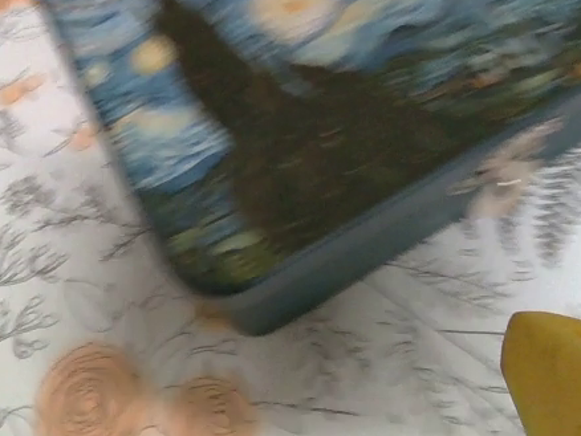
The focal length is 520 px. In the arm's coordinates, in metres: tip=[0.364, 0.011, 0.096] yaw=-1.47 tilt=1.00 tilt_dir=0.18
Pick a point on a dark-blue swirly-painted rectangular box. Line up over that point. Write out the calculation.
Dark-blue swirly-painted rectangular box: pixel (337, 57)
Spot straight below the gripper: (278, 390)
Gap right in the image ~ 0.024 m
Gap up in the image ~ 0.068 m
Image right, in the arm's axes = (cos(yaw), sin(yaw)) = (cos(-1.47), sin(-1.47)) = (0.101, -0.995)
Image up, in the arm's axes = (-sin(yaw), cos(yaw)) = (0.995, 0.101)
Move = gap right * image right + gap up * image up = 0.024 * (0.101, -0.995) + 0.068 * (0.995, 0.101) = (0.070, -0.017) m
Goal = tip + move = (0.364, 0.011) + (0.070, -0.017) = (0.434, -0.006) m
Distance to move = sqrt(0.070**2 + (-0.017)**2) = 0.072 m
Already lined up (within 0.02 m)? 0.072 >= 0.02, so no
